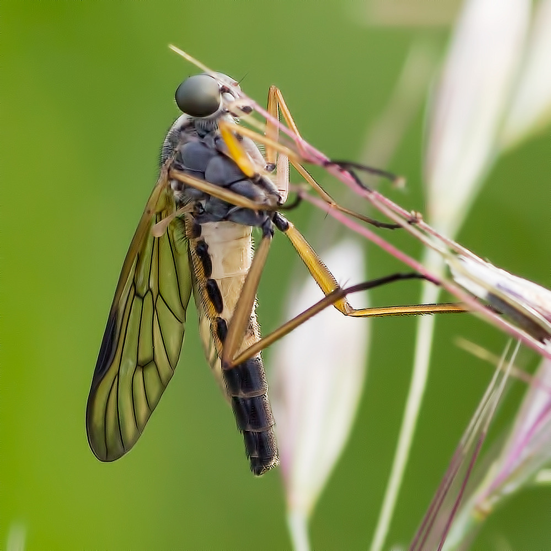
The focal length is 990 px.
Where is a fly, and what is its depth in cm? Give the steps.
Pixel: (207, 269)
Endpoints: (119, 457), (237, 85)
Size in pixels = sqrt((237 - 119)**2 + (457 - 85)**2) = 390 px
Real size ~ 1.3 cm
Depth = focal length * real size / size in pixels = 990 * 1.3 / 390 = 3.3 cm
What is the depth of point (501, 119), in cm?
3.5
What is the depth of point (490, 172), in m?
0.036
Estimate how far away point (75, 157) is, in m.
0.038
